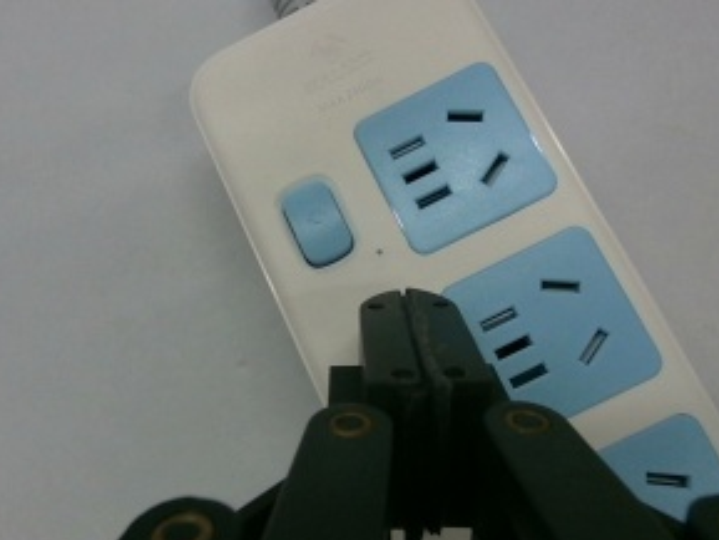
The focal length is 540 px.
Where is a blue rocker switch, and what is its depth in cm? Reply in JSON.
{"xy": [317, 225], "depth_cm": 11.7}
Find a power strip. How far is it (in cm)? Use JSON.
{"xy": [250, 113], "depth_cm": 12.4}
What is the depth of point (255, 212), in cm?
12.0
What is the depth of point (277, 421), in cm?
14.3
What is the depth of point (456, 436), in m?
0.076
